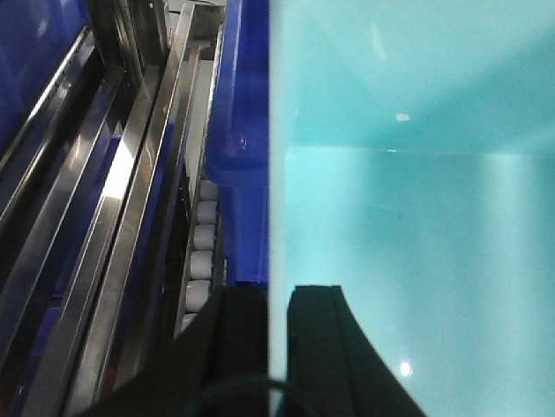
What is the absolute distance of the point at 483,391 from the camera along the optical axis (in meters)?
0.207

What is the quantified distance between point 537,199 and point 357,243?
0.319ft

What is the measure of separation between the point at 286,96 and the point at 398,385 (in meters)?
0.171

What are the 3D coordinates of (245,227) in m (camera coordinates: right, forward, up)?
(-0.027, 0.367, -0.016)

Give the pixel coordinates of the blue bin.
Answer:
(420, 218)

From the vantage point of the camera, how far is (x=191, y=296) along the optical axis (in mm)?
440

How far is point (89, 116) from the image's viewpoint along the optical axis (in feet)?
2.096

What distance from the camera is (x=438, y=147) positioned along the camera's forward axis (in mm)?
235

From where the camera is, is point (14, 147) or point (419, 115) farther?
point (14, 147)

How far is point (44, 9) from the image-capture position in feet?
2.028

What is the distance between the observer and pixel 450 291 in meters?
0.212

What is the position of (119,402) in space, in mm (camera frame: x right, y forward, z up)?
(-24, 68, -29)

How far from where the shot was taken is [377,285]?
21.5 cm

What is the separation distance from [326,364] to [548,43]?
18.4cm

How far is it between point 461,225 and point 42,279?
395 millimetres

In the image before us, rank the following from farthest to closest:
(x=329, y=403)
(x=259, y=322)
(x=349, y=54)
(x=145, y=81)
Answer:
(x=145, y=81), (x=349, y=54), (x=259, y=322), (x=329, y=403)

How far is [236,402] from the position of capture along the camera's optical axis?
0.252ft

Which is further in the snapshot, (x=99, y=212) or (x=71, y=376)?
(x=99, y=212)
